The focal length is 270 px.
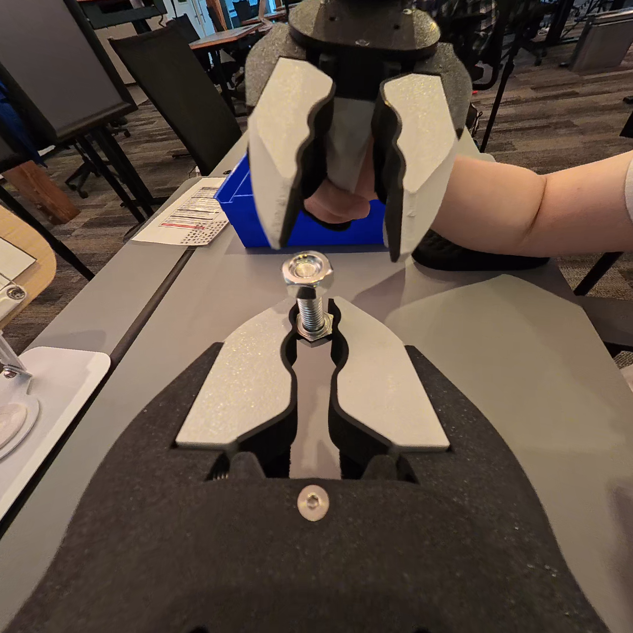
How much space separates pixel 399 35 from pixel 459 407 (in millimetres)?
164

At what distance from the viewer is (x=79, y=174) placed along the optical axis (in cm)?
276.7

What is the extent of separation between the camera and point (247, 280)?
1.412ft

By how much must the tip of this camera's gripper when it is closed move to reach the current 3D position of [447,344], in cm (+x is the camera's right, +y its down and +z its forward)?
(15.4, 4.1, 16.6)

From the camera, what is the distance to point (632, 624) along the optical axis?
6.65 inches

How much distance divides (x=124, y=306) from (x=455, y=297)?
1.649 feet

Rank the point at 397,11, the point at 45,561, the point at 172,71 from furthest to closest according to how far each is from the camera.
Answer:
the point at 172,71 → the point at 45,561 → the point at 397,11

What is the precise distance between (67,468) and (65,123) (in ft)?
2.519

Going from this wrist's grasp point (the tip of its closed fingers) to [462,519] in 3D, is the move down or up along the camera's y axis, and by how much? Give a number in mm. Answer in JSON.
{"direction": "down", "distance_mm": 44}

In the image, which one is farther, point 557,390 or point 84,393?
point 84,393

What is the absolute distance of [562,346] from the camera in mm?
289

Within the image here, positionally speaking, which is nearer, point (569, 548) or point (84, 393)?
point (569, 548)

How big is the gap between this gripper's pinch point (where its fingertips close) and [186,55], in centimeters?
146.7

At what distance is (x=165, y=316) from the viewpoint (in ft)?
1.327

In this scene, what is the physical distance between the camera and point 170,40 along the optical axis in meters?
0.983

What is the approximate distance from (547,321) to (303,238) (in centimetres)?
35.4

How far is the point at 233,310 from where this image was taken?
1.291 feet

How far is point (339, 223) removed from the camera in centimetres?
21.6

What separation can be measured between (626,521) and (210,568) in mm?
315

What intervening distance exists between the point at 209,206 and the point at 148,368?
41.7 cm

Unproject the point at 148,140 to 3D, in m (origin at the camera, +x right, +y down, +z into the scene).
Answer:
(-2.293, -2.397, 3.626)

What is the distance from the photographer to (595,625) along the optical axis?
0.040m

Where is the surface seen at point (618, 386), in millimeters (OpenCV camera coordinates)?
(292, 68, 256)

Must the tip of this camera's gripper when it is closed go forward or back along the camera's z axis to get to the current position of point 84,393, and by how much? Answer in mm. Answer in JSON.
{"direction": "forward", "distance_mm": 189}

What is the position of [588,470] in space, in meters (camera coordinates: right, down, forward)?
(0.225, 0.128, 0.220)

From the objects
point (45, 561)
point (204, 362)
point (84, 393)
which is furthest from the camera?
point (84, 393)

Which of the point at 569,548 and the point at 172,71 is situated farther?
the point at 172,71
